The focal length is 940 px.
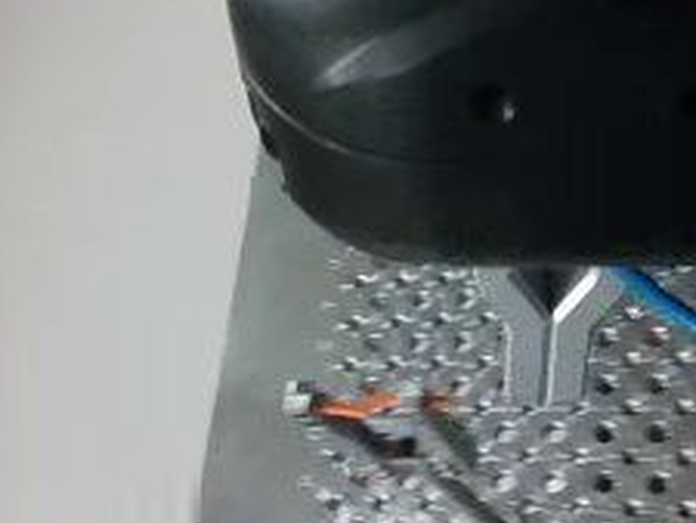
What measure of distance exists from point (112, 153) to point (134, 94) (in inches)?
1.48

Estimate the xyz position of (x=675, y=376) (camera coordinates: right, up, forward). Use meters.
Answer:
(0.128, -0.044, 0.354)

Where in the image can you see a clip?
(366, 403)

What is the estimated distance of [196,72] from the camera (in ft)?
1.736

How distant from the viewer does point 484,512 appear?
0.314 m

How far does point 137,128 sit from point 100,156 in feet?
0.083

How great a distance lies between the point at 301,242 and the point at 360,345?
0.065 metres

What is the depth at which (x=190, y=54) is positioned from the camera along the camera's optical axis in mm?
538

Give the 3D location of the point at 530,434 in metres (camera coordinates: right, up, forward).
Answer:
(0.072, -0.069, 0.364)

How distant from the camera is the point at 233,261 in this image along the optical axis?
462 mm

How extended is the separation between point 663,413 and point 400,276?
0.128m

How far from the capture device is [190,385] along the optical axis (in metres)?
0.441

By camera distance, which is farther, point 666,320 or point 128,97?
point 128,97

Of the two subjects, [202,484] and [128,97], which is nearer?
[202,484]

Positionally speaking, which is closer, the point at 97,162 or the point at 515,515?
the point at 515,515

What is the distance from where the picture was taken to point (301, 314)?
1.399ft

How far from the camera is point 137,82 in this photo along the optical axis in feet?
1.791

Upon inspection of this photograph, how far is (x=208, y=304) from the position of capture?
457 mm
